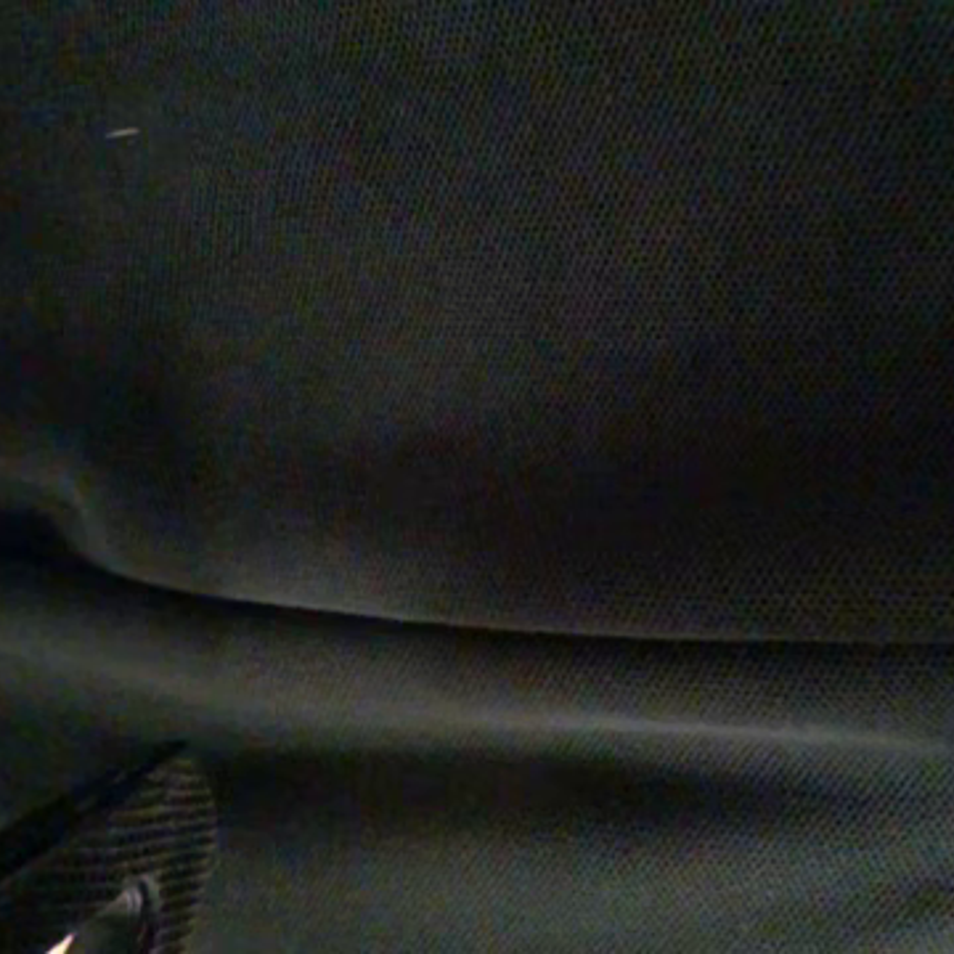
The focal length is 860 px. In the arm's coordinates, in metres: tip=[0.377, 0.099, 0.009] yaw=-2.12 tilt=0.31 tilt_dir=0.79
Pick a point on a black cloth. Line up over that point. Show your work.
Black cloth: at (605, 422)
Spot straight below the gripper: (640, 715)
Gap right in the image ≈ -0.006 m
Gap up in the image ≈ 0.037 m
Image right, in the arm's axes = (cos(yaw), sin(yaw)) = (cos(-2.12), sin(-2.12)) = (-0.522, -0.853)
Image up, in the arm's axes = (-sin(yaw), cos(yaw)) = (0.853, -0.522)
Move = gap right × image right + gap up × image up = -0.006 × (-0.522, -0.853) + 0.037 × (0.853, -0.522) = (0.035, -0.014) m
New position = tip + move = (0.377, 0.099) + (0.035, -0.014) = (0.412, 0.085) m
Distance to move = √(0.035² + (-0.014)²) = 0.038 m
Already lined up (within 0.02 m)? 0.038 ≥ 0.02, so no
